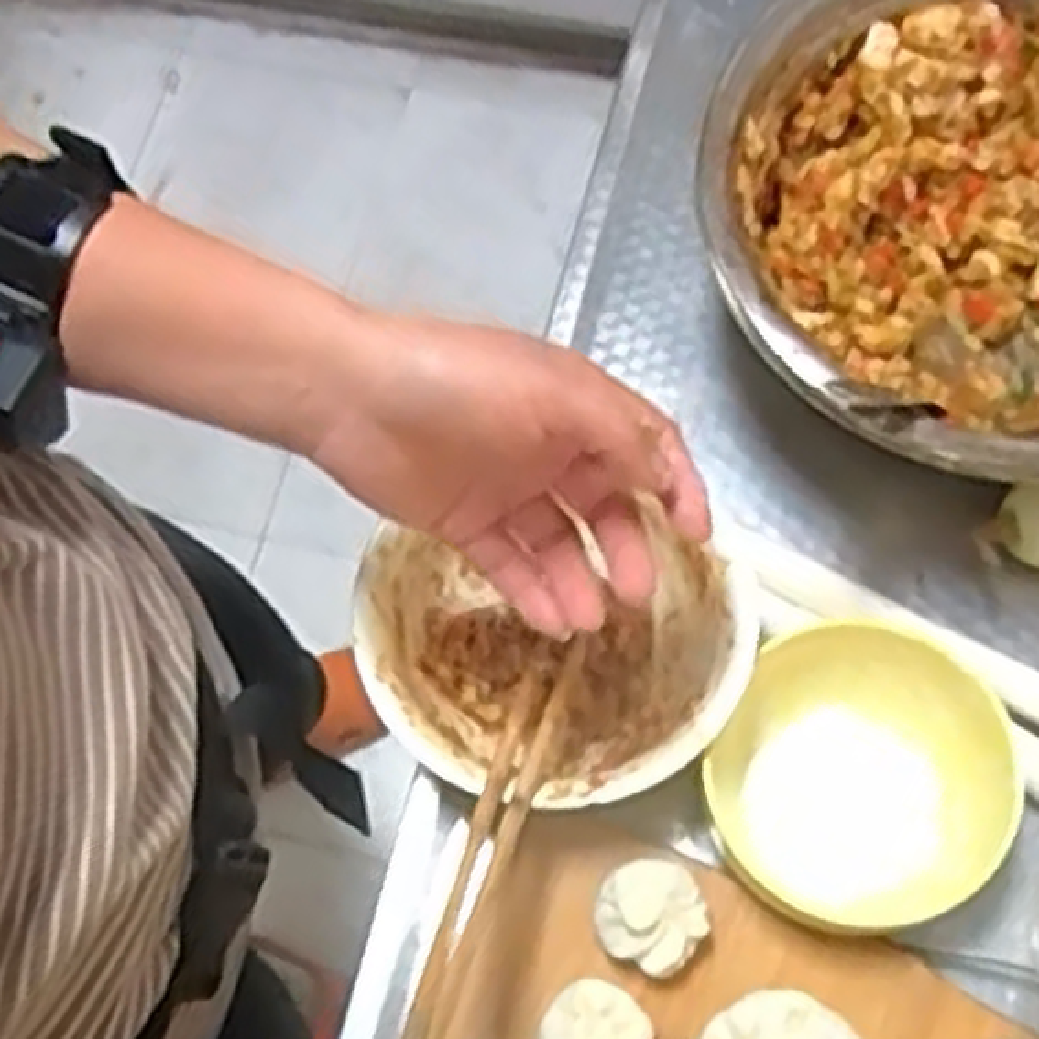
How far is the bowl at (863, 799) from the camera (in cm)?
52.9
